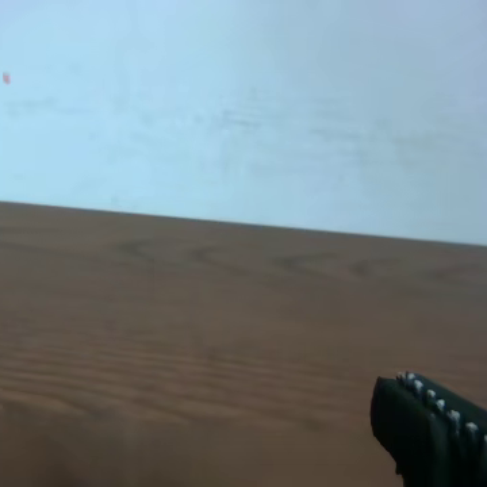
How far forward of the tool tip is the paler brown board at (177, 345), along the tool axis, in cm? The along-axis distance from the fingertips to the paler brown board at (177, 345) works out to 24.7 cm.
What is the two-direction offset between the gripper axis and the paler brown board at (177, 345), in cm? To center the paler brown board at (177, 345) on the tool axis, the gripper moves 0.1 cm to the left and 18.6 cm down.
